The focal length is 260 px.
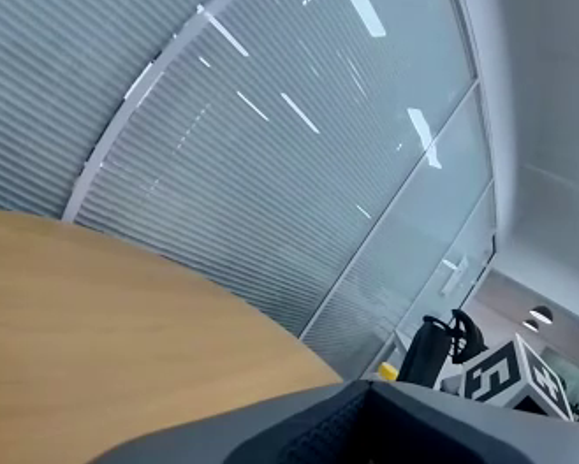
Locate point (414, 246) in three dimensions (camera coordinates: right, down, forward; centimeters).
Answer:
(82.2, 9.4, 162.9)

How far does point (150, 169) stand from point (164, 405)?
595 mm

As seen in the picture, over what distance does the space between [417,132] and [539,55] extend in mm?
1886

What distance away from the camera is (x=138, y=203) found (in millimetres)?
744

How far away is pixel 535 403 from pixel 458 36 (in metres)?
1.624

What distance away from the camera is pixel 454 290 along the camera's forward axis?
103.18 inches

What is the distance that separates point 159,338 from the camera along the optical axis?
0.463 metres

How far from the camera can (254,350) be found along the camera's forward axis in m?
0.603

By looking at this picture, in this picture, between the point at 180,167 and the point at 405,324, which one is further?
the point at 405,324

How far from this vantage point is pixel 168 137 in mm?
716

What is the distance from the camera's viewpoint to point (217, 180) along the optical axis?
2.738ft

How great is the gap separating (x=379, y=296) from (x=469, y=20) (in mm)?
1714

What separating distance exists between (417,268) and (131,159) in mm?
1820

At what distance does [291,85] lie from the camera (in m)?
0.813

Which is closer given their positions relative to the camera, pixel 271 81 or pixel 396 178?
pixel 271 81

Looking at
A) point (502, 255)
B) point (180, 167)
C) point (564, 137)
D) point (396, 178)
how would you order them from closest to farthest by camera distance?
point (180, 167) → point (396, 178) → point (564, 137) → point (502, 255)

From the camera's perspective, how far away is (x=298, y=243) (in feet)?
3.627

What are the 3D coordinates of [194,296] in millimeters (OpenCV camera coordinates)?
(-252, 162, 700)

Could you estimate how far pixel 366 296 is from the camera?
5.098ft

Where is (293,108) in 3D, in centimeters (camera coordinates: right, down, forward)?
(-0.2, -40.4, 85.1)

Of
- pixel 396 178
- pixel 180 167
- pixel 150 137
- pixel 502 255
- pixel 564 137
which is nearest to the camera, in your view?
pixel 150 137

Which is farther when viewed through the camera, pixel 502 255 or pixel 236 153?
pixel 502 255

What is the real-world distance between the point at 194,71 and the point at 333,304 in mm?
1199
